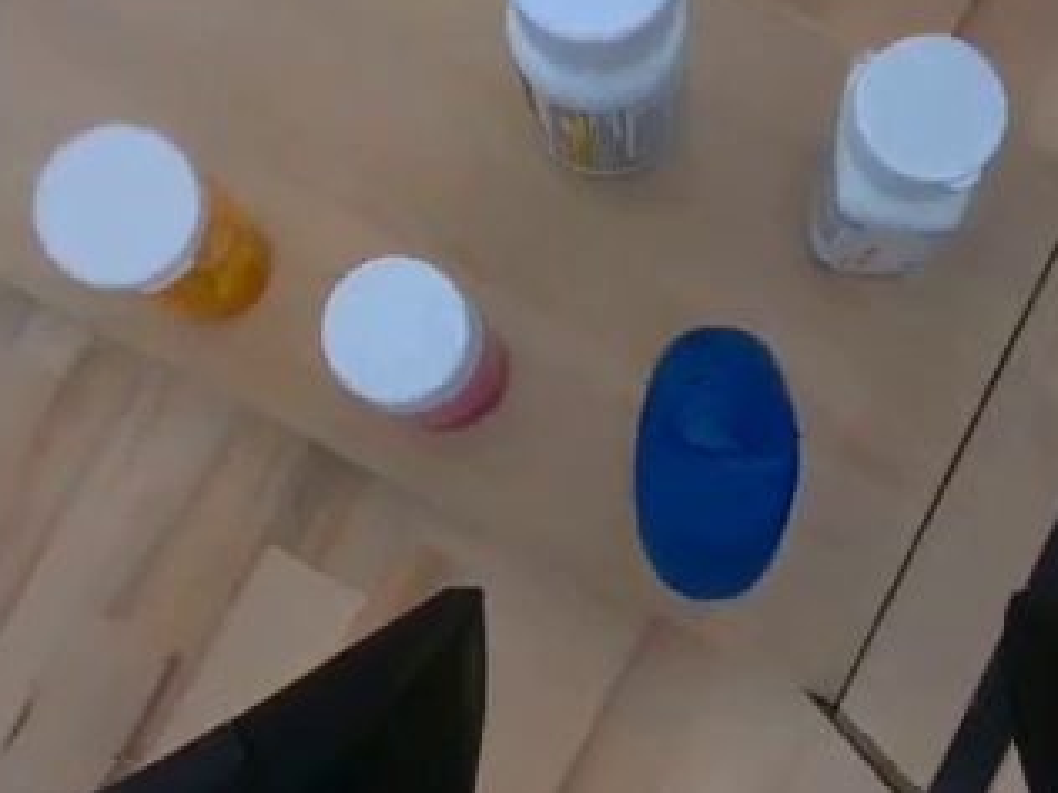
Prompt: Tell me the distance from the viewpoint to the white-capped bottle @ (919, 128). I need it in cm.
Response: The distance from the camera to the white-capped bottle @ (919, 128) is 27.5 centimetres.

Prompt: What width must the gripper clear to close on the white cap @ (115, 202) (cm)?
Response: In reality, the white cap @ (115, 202) is 4.5 centimetres wide.

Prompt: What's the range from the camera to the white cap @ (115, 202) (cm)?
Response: In this image, the depth of the white cap @ (115, 202) is roughly 28.7 centimetres.

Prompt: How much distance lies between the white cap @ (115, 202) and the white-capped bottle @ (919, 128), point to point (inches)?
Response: The distance separating the white cap @ (115, 202) and the white-capped bottle @ (919, 128) is roughly 8.3 inches.

